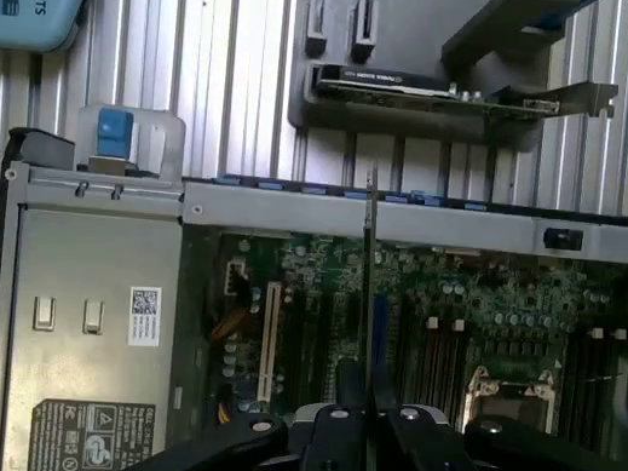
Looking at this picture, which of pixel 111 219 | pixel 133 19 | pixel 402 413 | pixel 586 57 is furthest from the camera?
pixel 586 57

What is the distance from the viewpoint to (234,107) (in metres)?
0.370

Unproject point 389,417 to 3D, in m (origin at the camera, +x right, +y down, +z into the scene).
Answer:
(0.018, 0.042, 0.110)

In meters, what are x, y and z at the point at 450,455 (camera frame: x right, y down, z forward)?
(0.026, 0.041, 0.088)

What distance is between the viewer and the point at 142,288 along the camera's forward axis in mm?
205

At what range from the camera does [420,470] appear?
0.083 meters

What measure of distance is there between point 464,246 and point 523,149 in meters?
0.223

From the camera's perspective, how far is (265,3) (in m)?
0.370

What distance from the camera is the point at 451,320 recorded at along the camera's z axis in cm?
36.5

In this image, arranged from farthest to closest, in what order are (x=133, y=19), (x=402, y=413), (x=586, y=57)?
1. (x=586, y=57)
2. (x=133, y=19)
3. (x=402, y=413)

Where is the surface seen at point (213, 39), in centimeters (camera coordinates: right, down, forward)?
(-7.7, -15.1, 36.7)

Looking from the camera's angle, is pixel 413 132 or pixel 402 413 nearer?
pixel 402 413

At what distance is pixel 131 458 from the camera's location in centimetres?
20.8

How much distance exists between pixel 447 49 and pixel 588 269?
0.694 ft

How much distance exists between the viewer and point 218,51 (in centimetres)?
36.8

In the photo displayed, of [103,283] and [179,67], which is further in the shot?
[179,67]

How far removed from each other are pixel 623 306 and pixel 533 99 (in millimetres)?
198

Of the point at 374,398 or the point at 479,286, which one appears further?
the point at 479,286

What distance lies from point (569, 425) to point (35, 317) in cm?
39.4

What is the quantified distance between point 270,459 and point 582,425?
0.384 m

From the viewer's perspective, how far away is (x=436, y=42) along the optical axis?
1.223ft

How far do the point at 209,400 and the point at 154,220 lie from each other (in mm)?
195

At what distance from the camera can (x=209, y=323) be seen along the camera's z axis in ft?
1.095
